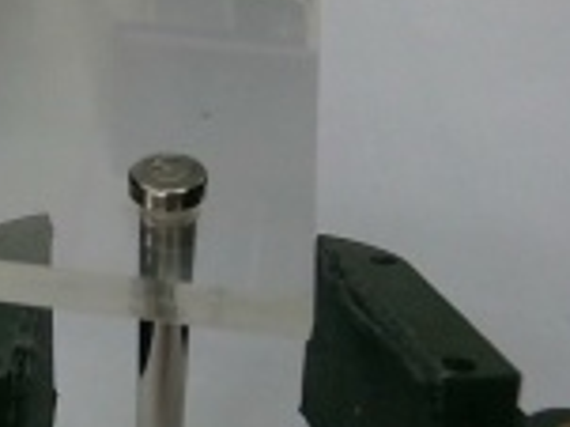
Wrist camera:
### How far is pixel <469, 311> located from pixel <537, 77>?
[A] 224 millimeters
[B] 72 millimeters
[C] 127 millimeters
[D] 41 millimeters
[B] 72 millimeters

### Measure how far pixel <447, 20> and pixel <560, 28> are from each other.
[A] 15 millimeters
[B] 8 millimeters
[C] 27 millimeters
[C] 27 millimeters

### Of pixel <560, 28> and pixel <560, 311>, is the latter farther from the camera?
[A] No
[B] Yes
[A] No

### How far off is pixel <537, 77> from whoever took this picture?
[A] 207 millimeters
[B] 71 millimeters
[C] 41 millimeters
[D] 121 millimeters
[A] 207 millimeters

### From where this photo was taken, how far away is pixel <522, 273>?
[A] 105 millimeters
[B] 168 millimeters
[B] 168 millimeters

